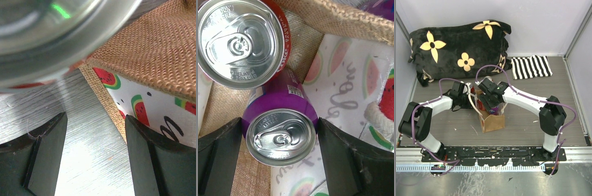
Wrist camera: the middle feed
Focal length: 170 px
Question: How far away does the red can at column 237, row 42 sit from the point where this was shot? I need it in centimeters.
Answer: 10.4 centimeters

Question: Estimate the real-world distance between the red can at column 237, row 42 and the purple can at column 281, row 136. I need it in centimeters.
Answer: 7.2 centimeters

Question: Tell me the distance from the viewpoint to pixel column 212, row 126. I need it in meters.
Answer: 0.232 meters

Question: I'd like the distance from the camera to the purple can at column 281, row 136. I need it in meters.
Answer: 0.125 meters

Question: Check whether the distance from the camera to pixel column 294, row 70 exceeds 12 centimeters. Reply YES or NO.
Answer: YES

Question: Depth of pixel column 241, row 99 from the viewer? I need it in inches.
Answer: 8.9 inches

